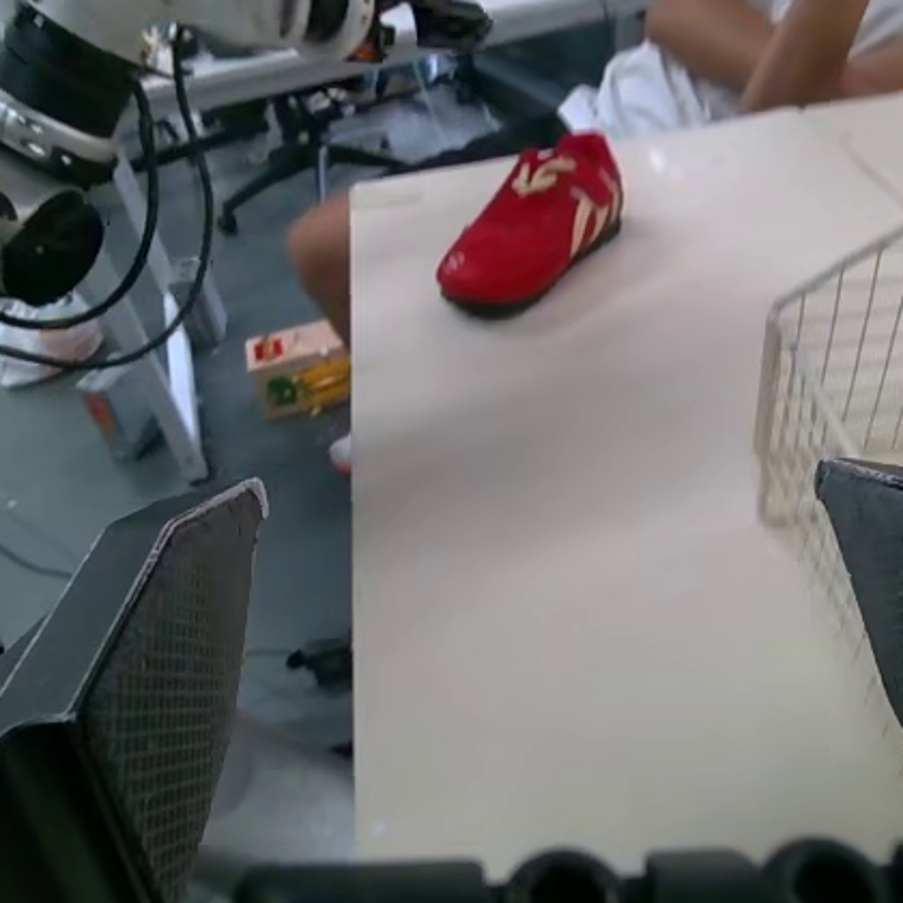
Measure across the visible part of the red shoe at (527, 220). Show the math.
Actual size ≈ 7.0 cm
Endpoints: (501, 189), (569, 269)
Size in pixels = sqrt((569 - 501)^2 + (269 - 189)^2) = 105 px
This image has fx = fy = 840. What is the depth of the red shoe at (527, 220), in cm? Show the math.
Depth = focal length * actual size / size in pixels = 840 * 7.0 / 105 = 56.0 cm
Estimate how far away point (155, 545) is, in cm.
7.5
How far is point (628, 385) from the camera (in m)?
0.462
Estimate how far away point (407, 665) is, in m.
0.344
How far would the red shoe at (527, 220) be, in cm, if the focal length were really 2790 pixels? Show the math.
Depth = focal length * actual size / size in pixels = 2790 * 7.0 / 105 = 186.0 cm
